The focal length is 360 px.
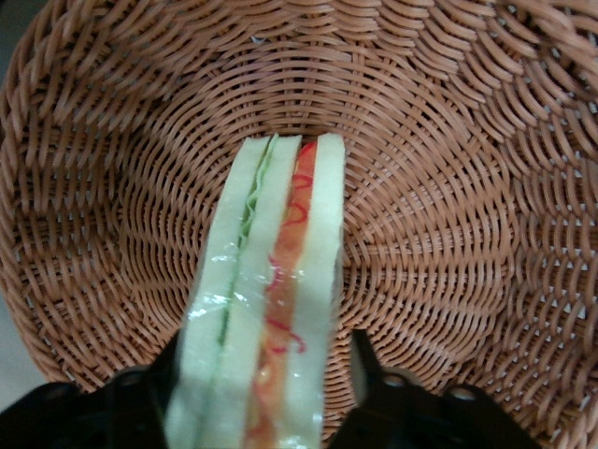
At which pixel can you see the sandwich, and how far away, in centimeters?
(272,299), 12.3 centimeters

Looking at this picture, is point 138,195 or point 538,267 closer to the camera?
point 538,267

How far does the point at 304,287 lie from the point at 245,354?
0.095 feet

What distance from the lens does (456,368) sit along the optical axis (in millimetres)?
199

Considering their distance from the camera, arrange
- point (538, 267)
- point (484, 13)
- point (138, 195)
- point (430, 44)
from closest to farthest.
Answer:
point (484, 13)
point (430, 44)
point (538, 267)
point (138, 195)

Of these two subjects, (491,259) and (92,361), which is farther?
(92,361)

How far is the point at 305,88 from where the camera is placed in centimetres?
16.8

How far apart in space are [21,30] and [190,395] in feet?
0.70

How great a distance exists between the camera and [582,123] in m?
0.13

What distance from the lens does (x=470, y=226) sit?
17.3cm

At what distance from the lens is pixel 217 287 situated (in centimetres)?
12.8

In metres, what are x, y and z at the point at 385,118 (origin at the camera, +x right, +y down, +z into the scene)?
(0.038, -0.051, 0.166)

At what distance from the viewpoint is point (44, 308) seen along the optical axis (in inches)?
7.52

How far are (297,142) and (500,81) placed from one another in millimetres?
84

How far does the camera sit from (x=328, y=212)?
13.7cm

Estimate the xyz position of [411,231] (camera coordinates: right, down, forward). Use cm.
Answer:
(5.4, 0.1, 17.7)

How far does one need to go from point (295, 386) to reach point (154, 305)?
138mm

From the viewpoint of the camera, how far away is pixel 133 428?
8.5 centimetres
